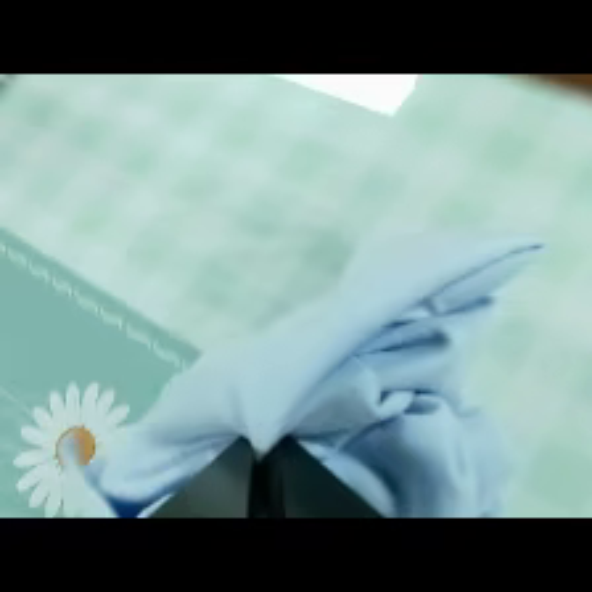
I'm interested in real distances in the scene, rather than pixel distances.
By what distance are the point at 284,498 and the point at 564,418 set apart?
32.8 centimetres

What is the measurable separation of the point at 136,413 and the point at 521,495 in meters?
0.30

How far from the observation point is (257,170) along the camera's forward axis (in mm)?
561

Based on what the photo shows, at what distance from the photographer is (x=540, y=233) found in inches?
18.22

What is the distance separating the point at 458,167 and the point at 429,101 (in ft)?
0.24

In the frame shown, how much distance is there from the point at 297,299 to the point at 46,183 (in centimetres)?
31.3

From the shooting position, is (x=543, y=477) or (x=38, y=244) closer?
(x=543, y=477)

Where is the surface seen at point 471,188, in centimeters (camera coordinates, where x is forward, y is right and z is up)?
(49.4, 17.5, 11.4)

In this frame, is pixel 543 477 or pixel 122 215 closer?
pixel 543 477

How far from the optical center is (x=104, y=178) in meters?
0.61

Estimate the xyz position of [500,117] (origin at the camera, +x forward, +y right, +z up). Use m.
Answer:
(0.509, 0.204, 0.177)

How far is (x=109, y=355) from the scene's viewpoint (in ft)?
1.76

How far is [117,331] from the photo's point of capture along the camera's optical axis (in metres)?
0.54

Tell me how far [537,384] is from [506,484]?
7.4 centimetres

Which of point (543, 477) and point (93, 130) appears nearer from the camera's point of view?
point (543, 477)

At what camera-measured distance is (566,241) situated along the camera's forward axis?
0.46 meters

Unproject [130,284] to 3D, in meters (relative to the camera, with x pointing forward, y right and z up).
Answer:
(0.559, -0.116, 0.041)

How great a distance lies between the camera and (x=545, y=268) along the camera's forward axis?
0.45m

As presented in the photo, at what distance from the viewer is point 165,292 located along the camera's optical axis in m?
0.54

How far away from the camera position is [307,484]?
0.15 m

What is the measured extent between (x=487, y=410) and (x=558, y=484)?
6.4 cm
